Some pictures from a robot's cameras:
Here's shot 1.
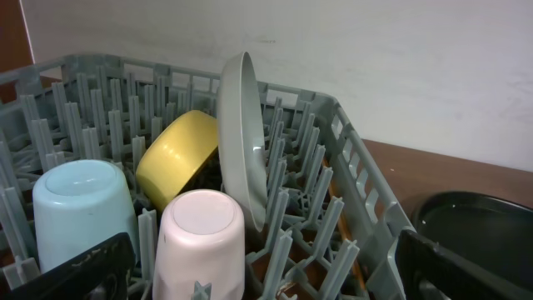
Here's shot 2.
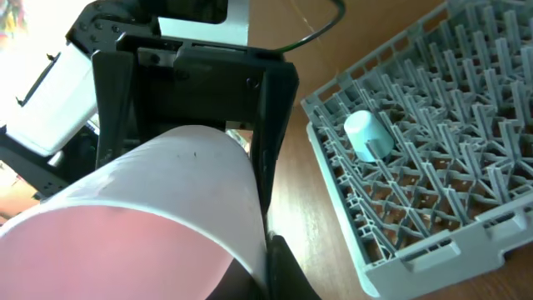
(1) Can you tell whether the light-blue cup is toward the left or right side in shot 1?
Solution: Left
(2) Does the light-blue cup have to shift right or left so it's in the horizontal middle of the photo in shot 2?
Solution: Left
